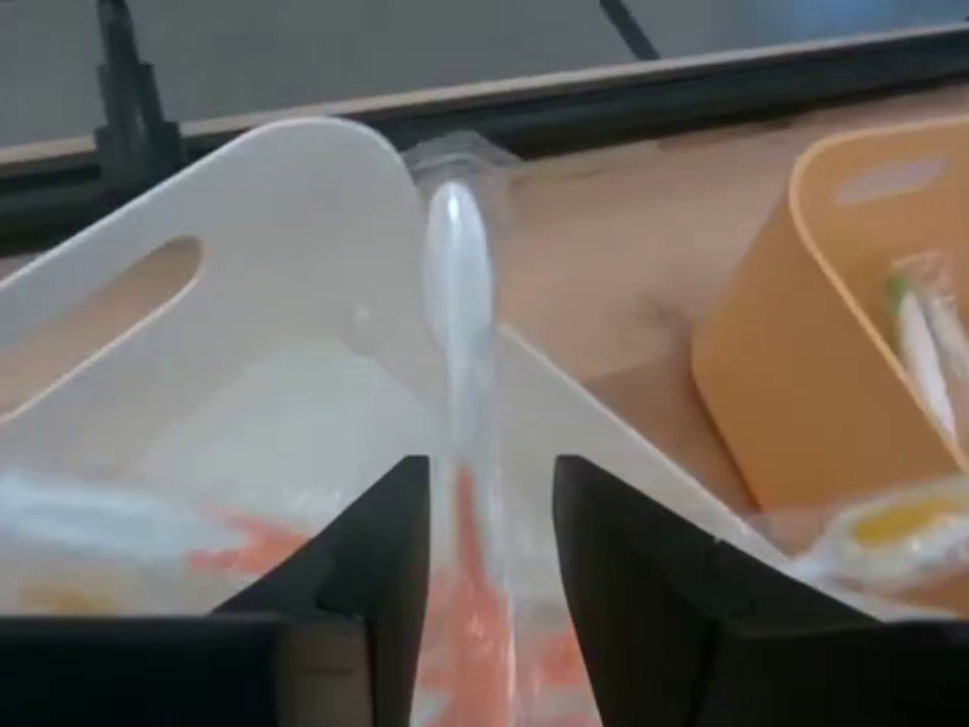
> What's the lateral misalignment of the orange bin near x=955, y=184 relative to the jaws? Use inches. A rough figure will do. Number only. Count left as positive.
-6
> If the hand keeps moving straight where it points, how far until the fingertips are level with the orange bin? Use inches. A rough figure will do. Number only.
5
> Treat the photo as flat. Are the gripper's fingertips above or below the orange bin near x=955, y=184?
below
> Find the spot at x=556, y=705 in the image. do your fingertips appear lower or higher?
higher
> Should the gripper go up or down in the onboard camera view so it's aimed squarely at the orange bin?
up
